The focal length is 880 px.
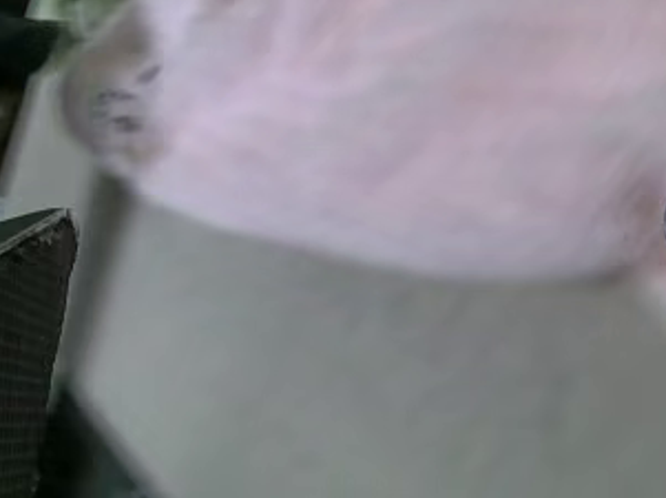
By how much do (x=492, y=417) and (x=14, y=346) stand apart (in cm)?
12.2

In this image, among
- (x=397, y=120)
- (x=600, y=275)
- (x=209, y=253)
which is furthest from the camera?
(x=209, y=253)

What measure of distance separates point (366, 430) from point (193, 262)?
142 mm

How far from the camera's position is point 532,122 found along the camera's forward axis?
18.2 cm

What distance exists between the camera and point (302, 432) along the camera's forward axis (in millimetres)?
247

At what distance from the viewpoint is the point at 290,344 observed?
26.1 centimetres

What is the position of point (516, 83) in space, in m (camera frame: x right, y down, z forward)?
(0.040, -0.036, 0.188)

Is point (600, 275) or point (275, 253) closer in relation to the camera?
point (600, 275)

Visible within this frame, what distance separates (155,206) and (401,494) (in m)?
0.227

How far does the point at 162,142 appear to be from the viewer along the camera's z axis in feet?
1.098

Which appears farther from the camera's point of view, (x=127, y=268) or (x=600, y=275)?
(x=127, y=268)

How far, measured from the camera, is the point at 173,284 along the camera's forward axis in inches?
14.06

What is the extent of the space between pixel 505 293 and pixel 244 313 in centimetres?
12.7

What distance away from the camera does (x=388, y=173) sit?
22.4cm

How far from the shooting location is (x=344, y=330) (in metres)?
0.238

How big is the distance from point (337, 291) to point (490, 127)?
72 millimetres

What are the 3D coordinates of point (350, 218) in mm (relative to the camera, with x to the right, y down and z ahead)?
(5, -9, 238)

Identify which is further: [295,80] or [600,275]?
[295,80]

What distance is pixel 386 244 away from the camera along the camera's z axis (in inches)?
8.83

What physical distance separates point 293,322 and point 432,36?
9.5 cm

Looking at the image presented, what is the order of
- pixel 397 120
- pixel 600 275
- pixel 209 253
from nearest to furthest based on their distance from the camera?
pixel 600 275 → pixel 397 120 → pixel 209 253

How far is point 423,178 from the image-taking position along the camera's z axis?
8.34 inches

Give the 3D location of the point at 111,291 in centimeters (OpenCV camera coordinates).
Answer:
(-10.7, 2.0, 42.1)
